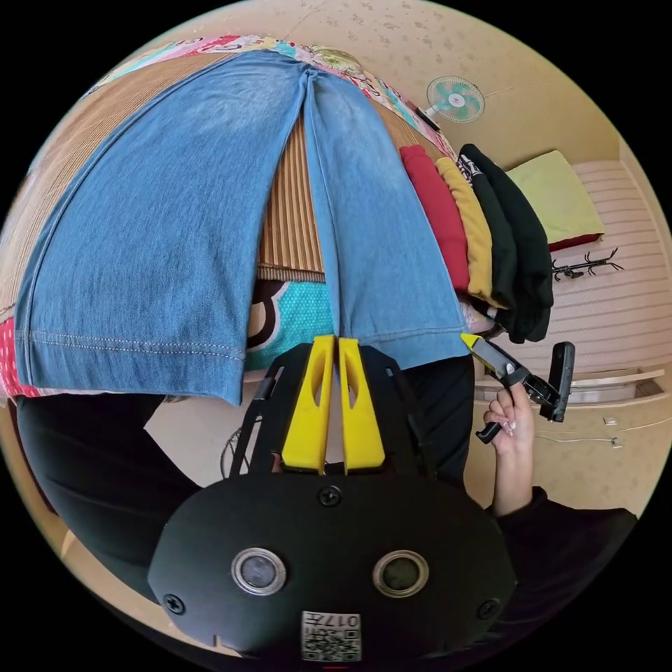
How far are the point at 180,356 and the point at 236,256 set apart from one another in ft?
0.341

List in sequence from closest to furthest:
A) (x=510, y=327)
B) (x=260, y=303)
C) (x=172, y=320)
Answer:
1. (x=172, y=320)
2. (x=260, y=303)
3. (x=510, y=327)

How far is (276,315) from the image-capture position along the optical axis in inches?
7.41

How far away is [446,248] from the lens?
0.350 m

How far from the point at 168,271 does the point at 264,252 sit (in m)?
0.093

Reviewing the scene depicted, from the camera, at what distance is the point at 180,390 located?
0.155 m

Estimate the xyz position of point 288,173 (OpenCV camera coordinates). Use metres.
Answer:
(-0.067, -0.222, 0.194)

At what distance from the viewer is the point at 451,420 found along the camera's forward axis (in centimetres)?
36.5

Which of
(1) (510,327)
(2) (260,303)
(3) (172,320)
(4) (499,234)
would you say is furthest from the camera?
(1) (510,327)

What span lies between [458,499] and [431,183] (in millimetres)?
539

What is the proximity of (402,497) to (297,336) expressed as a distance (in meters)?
0.181

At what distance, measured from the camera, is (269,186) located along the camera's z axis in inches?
6.88

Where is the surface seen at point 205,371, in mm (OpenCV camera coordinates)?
(-126, 25, 159)

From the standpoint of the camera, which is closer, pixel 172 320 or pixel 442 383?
pixel 172 320

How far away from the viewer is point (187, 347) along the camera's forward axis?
0.472 ft

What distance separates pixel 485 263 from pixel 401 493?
0.457 metres

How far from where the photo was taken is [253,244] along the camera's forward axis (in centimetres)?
16.3

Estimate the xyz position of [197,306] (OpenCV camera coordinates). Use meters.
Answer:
(-0.120, -0.033, 0.141)

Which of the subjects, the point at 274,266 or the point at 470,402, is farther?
the point at 470,402

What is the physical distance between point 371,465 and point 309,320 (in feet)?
0.552

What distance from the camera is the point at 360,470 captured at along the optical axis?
0.198ft

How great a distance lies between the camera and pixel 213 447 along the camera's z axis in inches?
27.17
